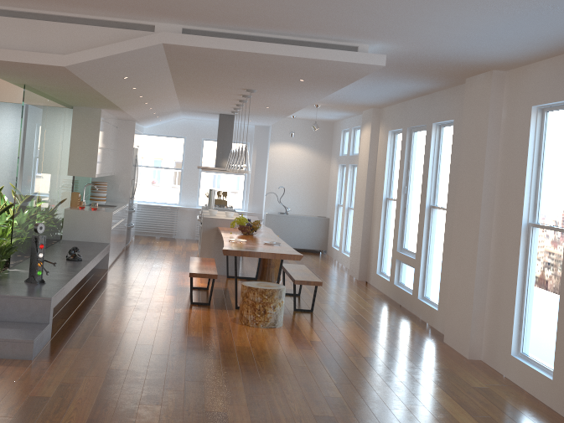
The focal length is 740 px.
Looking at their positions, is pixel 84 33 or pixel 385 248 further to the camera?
pixel 385 248

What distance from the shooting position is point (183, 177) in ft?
51.5

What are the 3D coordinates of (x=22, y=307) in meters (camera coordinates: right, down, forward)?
(-2.18, 0.81, 6.28)

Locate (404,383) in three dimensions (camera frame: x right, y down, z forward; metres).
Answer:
(0.97, 1.36, 6.01)

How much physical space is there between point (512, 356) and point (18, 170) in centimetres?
507

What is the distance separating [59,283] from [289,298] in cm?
332

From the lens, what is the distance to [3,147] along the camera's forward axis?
11.0 m

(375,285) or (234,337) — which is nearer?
(234,337)

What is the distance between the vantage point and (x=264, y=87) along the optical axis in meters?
8.32

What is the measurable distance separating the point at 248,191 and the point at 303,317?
25.4 ft

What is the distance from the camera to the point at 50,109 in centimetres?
891

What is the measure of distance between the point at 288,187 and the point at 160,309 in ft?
25.1

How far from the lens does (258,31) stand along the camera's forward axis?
5.91 m

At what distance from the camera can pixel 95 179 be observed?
13.0 m

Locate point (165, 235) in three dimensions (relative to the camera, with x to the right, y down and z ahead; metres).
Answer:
(-2.46, 0.51, 15.74)

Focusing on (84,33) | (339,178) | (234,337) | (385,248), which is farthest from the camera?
(339,178)

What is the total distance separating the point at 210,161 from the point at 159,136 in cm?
120

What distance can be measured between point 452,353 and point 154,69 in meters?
3.95

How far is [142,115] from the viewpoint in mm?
11998

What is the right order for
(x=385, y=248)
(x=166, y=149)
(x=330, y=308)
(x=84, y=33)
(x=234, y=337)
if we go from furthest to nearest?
(x=166, y=149)
(x=385, y=248)
(x=330, y=308)
(x=234, y=337)
(x=84, y=33)

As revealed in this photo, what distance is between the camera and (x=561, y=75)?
5.82 m

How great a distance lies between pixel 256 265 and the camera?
12492mm

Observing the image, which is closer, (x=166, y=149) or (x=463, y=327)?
(x=463, y=327)
